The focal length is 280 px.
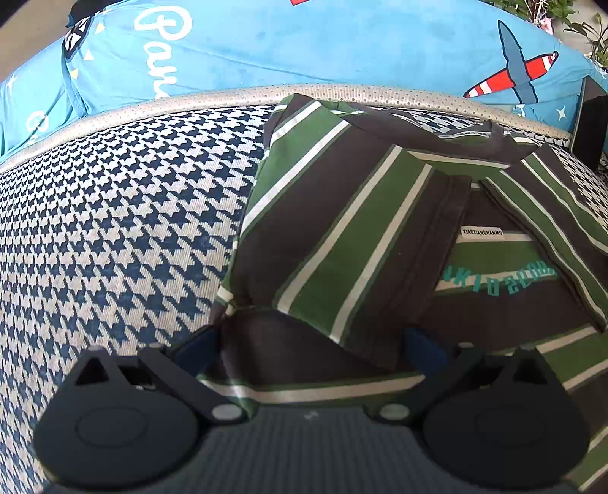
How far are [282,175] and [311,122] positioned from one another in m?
0.06

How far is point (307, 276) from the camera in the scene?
0.16 meters

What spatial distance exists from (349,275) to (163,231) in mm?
135

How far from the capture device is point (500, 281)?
0.514 feet

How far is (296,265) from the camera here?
6.35 inches

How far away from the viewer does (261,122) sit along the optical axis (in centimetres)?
25.2

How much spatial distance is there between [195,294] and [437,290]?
0.15m

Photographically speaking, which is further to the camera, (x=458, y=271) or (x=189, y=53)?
(x=189, y=53)

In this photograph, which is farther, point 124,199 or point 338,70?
point 338,70

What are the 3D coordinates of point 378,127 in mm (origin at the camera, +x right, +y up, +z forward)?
(58, 115, 219)

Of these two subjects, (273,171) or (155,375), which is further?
(273,171)

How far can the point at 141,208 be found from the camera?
7.81 inches

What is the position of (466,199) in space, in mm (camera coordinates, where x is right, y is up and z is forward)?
(120, 48, 190)

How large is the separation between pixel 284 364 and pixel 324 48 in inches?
12.91

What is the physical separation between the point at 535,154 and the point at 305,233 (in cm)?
27.3

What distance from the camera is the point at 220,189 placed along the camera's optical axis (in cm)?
20.5

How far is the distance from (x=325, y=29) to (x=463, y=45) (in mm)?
178

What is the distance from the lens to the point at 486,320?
0.14 metres

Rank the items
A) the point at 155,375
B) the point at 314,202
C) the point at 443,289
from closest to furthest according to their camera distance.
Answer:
the point at 155,375 → the point at 443,289 → the point at 314,202

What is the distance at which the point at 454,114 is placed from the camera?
0.920 feet

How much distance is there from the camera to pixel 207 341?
0.12 metres

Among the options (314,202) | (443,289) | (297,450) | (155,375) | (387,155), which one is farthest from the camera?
(387,155)

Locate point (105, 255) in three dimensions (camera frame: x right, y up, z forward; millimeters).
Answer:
(-159, 5, 177)
